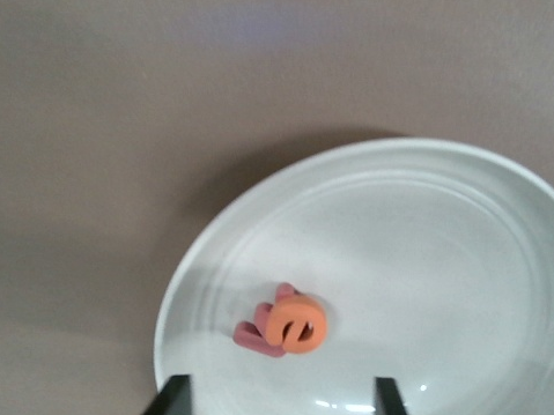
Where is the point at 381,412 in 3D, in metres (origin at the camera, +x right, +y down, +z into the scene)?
(0.032, 0.063, 0.131)

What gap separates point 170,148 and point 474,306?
0.154 meters

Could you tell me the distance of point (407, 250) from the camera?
0.192 meters

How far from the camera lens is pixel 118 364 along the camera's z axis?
214 millimetres

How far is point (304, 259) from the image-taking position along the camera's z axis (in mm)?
193

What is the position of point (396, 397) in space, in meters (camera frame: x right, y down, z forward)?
(0.037, 0.058, 0.132)

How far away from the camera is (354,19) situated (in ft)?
0.547

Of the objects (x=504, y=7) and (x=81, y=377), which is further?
(x=81, y=377)

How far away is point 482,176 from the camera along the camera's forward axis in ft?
0.558

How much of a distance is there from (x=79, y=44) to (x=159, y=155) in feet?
0.153

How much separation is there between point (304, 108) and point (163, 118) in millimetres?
54

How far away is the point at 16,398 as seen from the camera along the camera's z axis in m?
0.220

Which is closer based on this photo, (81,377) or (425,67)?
(425,67)

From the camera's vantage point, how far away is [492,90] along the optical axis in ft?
0.575

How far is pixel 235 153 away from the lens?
0.182 metres

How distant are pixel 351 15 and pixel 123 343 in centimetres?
17.2

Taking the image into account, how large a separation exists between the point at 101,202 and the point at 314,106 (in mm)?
94

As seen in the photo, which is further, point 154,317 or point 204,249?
point 154,317

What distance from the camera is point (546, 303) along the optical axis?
0.195 metres

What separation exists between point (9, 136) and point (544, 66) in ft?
0.687

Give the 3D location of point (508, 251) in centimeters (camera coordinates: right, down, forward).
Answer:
(10.3, 1.9, 19.0)
